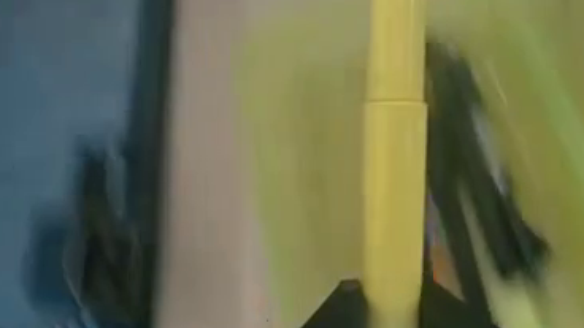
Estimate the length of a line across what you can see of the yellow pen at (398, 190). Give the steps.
Physical size ~ 1.1 cm
Edges: (363, 190), (423, 191)
Apparent size = sqrt((423 - 363)**2 + (191 - 190)**2) = 60 px
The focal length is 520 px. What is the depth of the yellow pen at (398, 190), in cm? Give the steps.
Depth = focal length * physical size / apparent size = 520 * 1.1 / 60 = 9.5 cm
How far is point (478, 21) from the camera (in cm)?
27.5
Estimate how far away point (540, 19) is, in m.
0.271
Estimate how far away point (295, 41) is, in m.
0.298
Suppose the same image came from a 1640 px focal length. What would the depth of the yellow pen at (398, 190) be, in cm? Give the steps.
Depth = focal length * physical size / apparent size = 1640 * 1.1 / 60 = 30.1 cm
